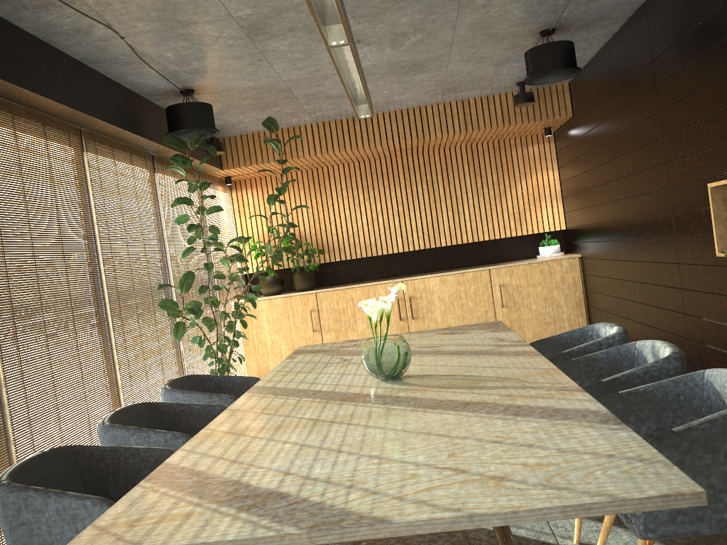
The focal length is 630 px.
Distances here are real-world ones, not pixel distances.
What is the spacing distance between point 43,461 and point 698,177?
4795 millimetres

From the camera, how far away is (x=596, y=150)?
23.9 feet

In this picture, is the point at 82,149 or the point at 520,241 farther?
the point at 520,241

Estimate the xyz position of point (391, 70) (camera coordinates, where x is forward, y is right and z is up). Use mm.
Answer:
(6418, 286, 2059)

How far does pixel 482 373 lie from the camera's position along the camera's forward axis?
3469 mm

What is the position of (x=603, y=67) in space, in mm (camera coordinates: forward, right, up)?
(6662, 2543, 2167)

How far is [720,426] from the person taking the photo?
236cm

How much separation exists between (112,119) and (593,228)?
565 cm

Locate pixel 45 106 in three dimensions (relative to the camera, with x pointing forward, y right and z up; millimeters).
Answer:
(4596, -2319, 1215)

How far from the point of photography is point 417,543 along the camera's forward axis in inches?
141

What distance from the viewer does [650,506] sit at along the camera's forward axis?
65.3 inches

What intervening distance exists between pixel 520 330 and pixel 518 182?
2198 millimetres

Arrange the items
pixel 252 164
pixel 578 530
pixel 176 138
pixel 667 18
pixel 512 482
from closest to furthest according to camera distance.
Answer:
pixel 512 482 < pixel 578 530 < pixel 667 18 < pixel 176 138 < pixel 252 164

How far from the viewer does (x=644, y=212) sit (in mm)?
6081

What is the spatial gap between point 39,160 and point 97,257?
1.00m

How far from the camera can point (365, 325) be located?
8907mm

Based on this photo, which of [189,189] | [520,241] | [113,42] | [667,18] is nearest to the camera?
[113,42]

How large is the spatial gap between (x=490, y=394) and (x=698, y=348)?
126 inches

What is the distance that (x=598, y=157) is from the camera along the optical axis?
23.8ft

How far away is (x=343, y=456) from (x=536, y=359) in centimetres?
169

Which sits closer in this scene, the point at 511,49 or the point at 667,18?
the point at 667,18

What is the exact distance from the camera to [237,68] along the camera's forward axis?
5.68 meters
